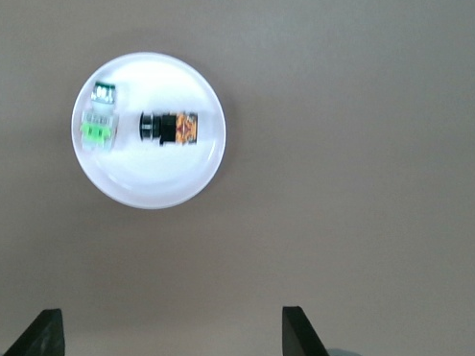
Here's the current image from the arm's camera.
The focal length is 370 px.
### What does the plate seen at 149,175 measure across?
about 182 millimetres

